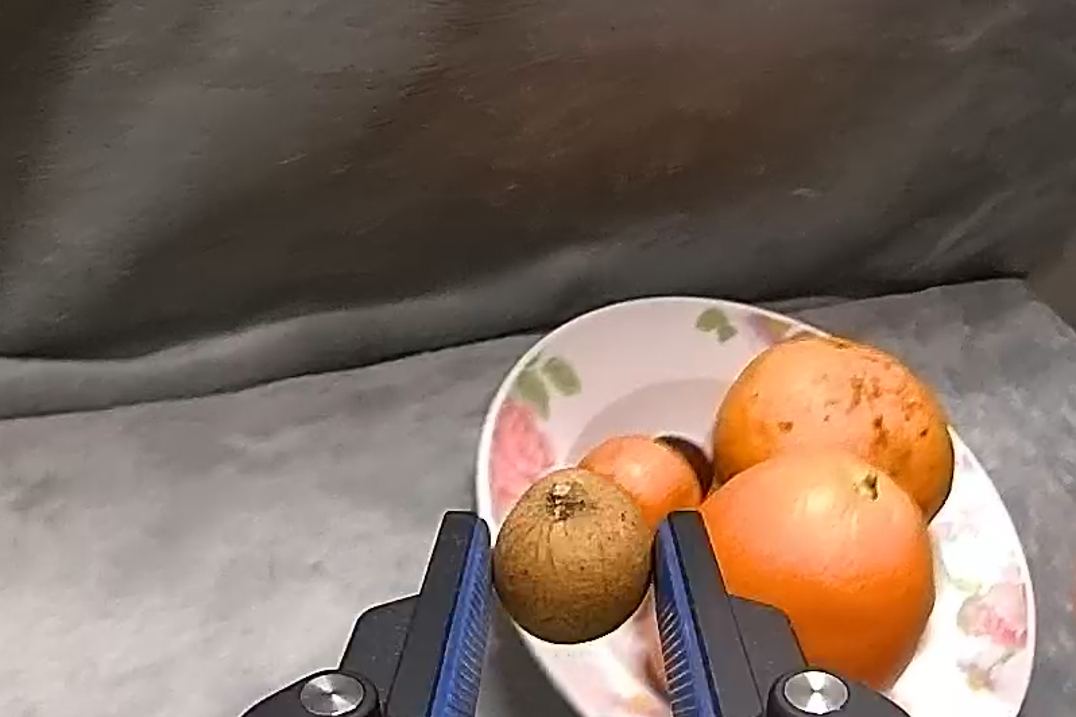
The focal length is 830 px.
(1) Which is it for the floral plate at pixel 653,367 to reach the small round brown fruit at pixel 571,555: farther from the camera, or closer to it?
Solution: closer
(2) Is the small round brown fruit at pixel 571,555 narrow enough to fit between the fingers when they open to 1.1 centimetres? True or false?
Solution: false
(3) The small round brown fruit at pixel 571,555 remains still. In the picture, must the floral plate at pixel 653,367 travel down or up to get to it?
Solution: down
